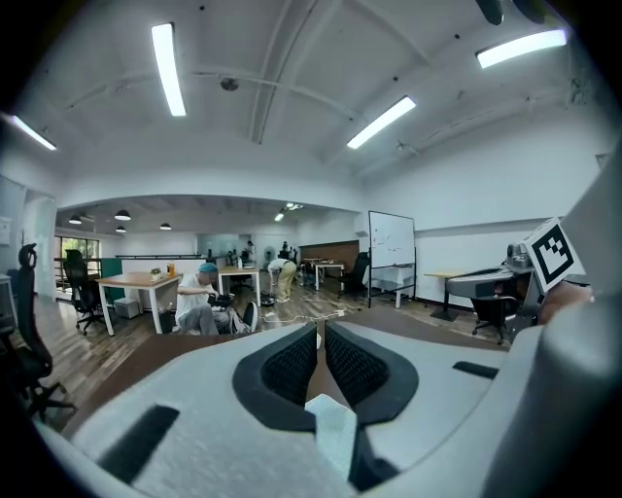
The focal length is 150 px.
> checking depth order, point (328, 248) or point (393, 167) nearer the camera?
Point (393, 167).
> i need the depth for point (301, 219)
About 568 cm.
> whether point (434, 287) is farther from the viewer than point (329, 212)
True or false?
False.
